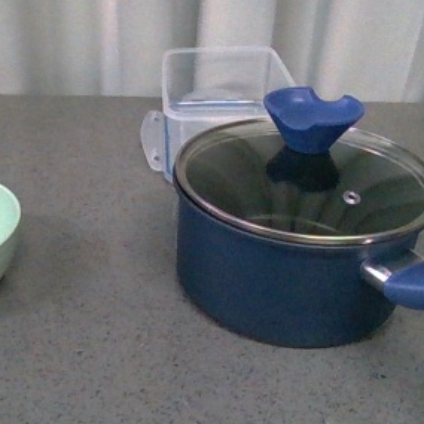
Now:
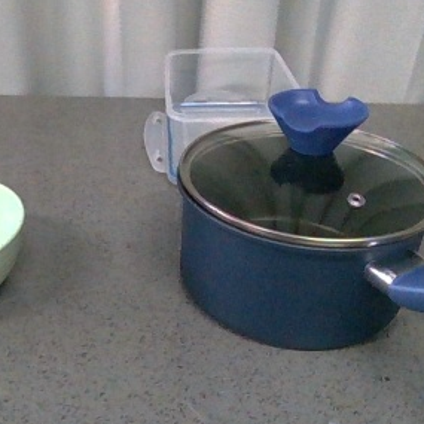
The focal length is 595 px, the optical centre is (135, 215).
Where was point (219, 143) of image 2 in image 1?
[215, 141]
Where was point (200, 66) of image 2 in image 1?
[197, 65]
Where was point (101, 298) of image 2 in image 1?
[98, 296]
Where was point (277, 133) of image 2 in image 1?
[273, 131]
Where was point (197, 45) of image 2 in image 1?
[194, 44]
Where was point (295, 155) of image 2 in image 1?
[291, 153]
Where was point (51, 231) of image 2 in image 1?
[47, 230]
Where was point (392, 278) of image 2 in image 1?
[387, 276]
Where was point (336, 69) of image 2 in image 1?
[334, 67]
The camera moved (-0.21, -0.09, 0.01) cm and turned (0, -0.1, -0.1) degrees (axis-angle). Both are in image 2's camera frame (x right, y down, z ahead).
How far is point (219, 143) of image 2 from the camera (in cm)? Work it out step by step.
Match in image 1: (215, 141)
Lens distortion: small
Without the rotation = (215, 141) rotated by (0, 0.1, 0.1) degrees = (216, 141)
Shift in x = 216 - 219 = -3 px, too small to triangulate
Depth by eye ~ 42.1 cm
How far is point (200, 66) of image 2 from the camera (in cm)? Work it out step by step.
Match in image 1: (197, 65)
Lens distortion: small
Without the rotation = (197, 65) rotated by (0, 0.1, 0.1) degrees = (198, 65)
Shift in x = 198 - 200 = -2 px, too small to triangulate
Depth by eye ~ 72.6 cm
